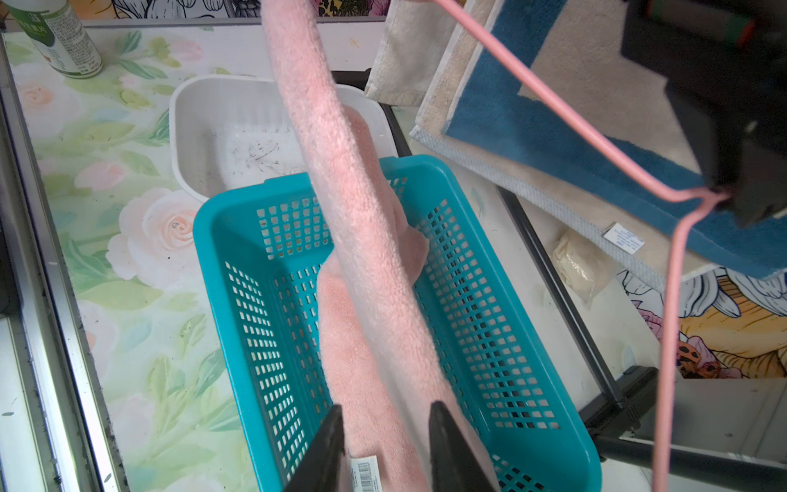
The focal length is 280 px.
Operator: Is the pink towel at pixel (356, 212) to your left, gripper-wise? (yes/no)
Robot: yes
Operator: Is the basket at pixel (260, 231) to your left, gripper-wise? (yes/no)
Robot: yes
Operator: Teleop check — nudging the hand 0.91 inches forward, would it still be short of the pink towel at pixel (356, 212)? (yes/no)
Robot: yes
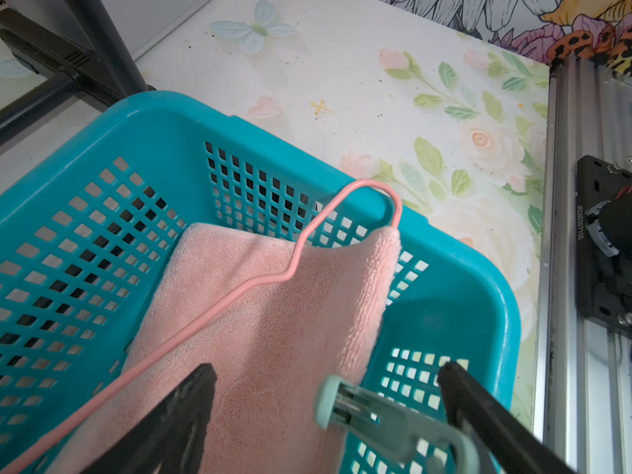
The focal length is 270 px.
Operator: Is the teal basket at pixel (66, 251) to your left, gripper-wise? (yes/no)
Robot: yes
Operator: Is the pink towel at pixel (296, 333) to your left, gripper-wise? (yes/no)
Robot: yes
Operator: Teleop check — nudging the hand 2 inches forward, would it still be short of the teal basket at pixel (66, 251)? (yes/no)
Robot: yes
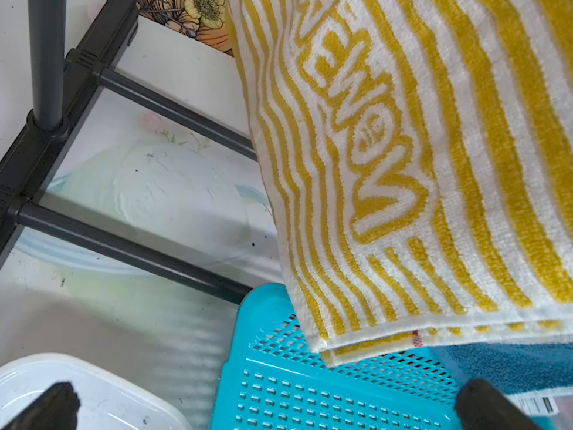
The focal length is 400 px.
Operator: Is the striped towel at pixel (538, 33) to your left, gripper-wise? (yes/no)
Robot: no
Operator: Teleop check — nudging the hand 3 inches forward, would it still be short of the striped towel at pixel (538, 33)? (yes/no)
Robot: no
